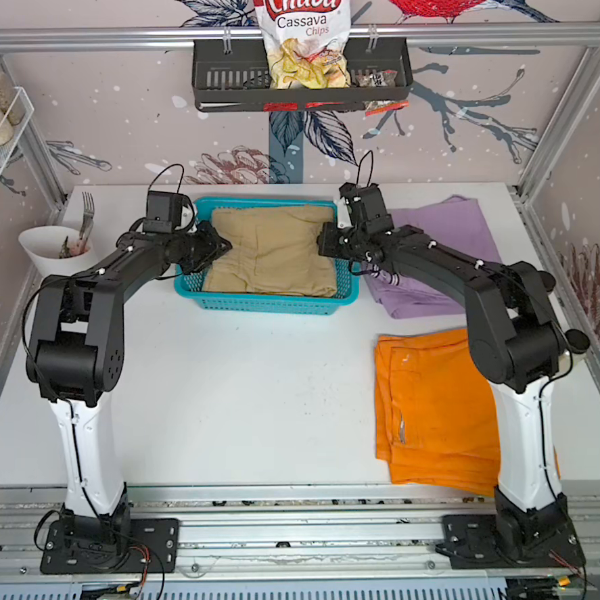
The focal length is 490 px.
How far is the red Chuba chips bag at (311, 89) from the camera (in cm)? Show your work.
True size ≈ 13.4 cm
Edge pixels: (274, 90), (348, 88)
Apparent size = √((348 − 274)² + (90 − 88)²) = 74 px
Depth = focal length × true size / apparent size = 490 × 13.4 / 74 = 88.7 cm
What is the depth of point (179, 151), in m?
1.206
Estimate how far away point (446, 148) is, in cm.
121.2
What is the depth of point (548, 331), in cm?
58.3
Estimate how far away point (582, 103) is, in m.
1.040
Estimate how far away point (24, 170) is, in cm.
115.3
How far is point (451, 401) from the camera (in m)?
0.835
